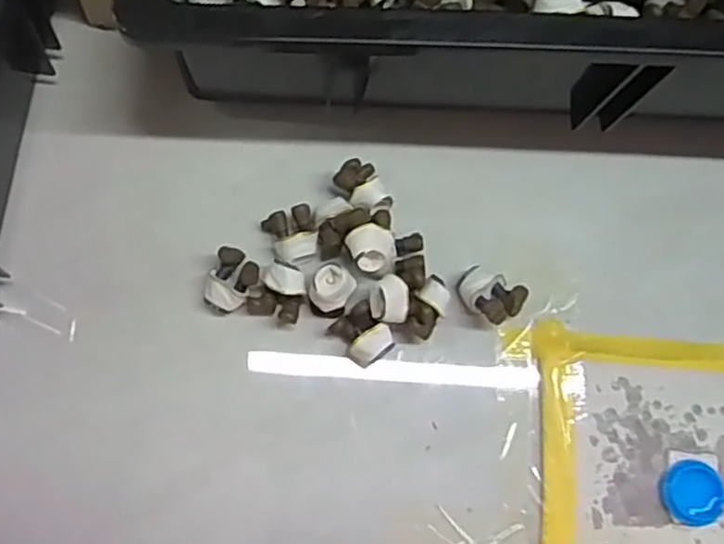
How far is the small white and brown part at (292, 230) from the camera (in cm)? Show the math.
Edge pixels: (282, 209), (301, 265)
Physical size ~ 3.0 cm
Apparent size = sqrt((301 - 282)**2 + (265 - 209)**2) = 59 px
Focal length ~ 710 px
Distance from the camera = focal length * physical size / apparent size = 710 * 3.0 / 59 = 36.1 cm
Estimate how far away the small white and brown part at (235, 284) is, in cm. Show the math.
Edge pixels: (244, 252), (218, 311)
Physical size ~ 3.3 cm
Apparent size = sqrt((244 - 218)**2 + (311 - 252)**2) = 64 px
Distance from the camera = focal length * physical size / apparent size = 710 * 3.3 / 64 = 36.6 cm
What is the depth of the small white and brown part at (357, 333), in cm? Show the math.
Edge pixels: (345, 312), (382, 358)
Physical size ~ 2.9 cm
Apparent size = sqrt((382 - 345)**2 + (358 - 312)**2) = 59 px
Distance from the camera = focal length * physical size / apparent size = 710 * 2.9 / 59 = 34.9 cm
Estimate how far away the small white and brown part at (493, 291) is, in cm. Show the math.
Edge pixels: (458, 280), (521, 310)
Physical size ~ 3.5 cm
Apparent size = sqrt((521 - 458)**2 + (310 - 280)**2) = 70 px
Distance from the camera = focal length * physical size / apparent size = 710 * 3.5 / 70 = 35.5 cm
